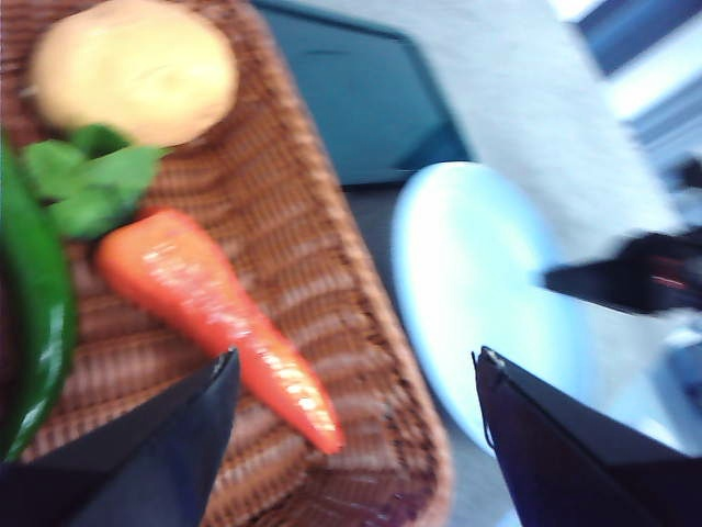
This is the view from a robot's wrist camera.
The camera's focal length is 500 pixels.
Input: How big is the gap between the gripper tips and the black tray located at x=362, y=99 (cm)? Digits only.
Output: 34
Input: The green vegetable located at x=32, y=320 within 6.8cm of the fingers' ends?
Output: Nope
Input: sideways offset the carrot located at x=210, y=307 vs gripper
Report lengths in cm.
Output: left 7
Input: Determine if the end effector, advanced 16cm along its pointing direction, would still be short of the brown wicker basket located at x=369, y=331.
Output: Nope
Input: Is the gripper going to be short of the carrot located at x=210, y=307 even after moving 5.3cm in the direction it points?
Output: Yep
